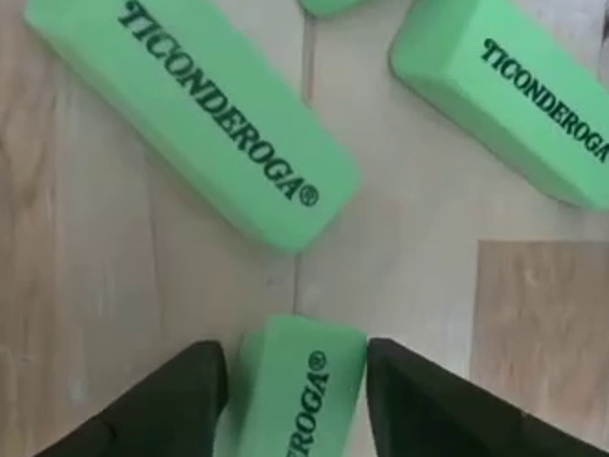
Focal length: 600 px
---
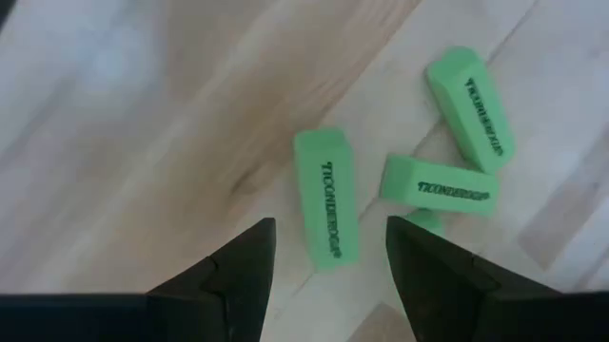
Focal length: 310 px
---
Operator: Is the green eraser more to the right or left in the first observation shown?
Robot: Left.
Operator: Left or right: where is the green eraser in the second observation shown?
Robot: Right.
